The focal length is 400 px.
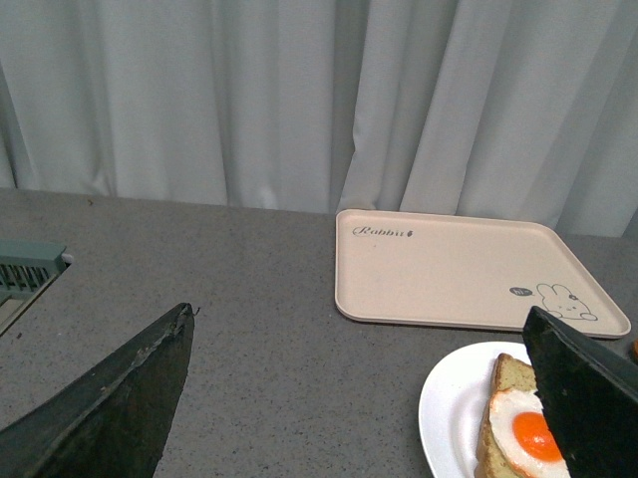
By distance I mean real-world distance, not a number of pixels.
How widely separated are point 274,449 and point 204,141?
1.589ft

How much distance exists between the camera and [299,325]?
0.475m

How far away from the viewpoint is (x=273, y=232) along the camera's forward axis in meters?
0.644

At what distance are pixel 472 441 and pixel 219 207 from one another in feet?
1.723

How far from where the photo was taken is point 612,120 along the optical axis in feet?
1.995

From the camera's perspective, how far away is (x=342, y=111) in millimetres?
617

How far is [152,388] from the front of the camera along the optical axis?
78 millimetres

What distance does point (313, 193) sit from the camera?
0.685 metres

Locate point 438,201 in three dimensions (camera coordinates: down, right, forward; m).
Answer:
(-0.074, 0.204, 0.680)

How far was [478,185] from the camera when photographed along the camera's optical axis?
0.666 meters

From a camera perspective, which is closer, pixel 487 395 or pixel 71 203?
pixel 487 395

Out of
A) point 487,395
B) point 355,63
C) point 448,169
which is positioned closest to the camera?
point 487,395

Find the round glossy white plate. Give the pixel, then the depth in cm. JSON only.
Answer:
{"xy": [449, 402], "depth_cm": 37.7}

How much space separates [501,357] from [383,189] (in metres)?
0.360

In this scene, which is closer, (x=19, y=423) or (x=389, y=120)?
(x=19, y=423)

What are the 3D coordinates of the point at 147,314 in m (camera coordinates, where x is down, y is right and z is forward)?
(0.083, -0.206, 0.475)

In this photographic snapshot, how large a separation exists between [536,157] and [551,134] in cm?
3.9

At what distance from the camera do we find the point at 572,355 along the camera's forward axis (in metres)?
0.080
